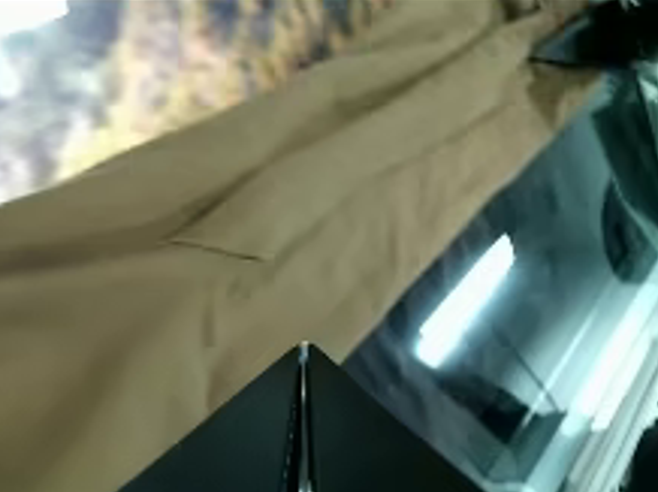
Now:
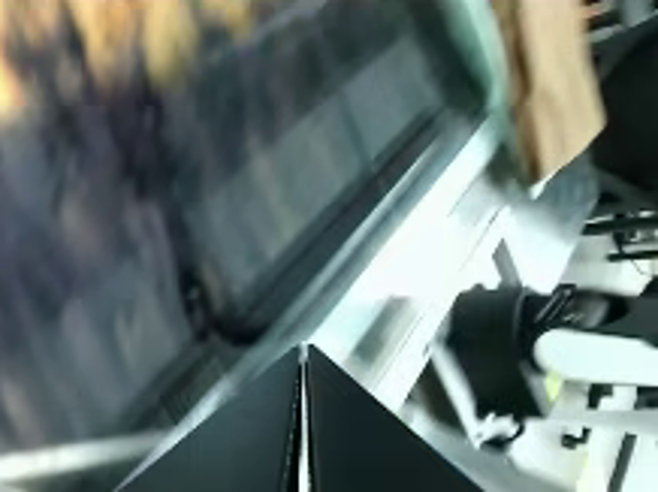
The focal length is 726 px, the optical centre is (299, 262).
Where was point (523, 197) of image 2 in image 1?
out of view
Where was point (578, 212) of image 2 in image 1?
out of view
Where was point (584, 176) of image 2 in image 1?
out of view
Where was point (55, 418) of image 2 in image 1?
out of view
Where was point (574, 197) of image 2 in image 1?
out of view
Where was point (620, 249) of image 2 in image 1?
out of view
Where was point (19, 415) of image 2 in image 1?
out of view
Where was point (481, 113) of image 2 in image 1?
out of view
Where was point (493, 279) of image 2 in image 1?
out of view
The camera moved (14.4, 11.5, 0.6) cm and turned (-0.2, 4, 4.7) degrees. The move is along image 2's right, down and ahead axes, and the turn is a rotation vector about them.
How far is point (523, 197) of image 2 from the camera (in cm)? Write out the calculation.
In image 1: out of view, so can't triangulate
Depth by eye ≈ 94.2 cm
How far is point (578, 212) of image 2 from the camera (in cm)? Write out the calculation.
In image 1: out of view, so can't triangulate
Depth by eye ≈ 108.2 cm
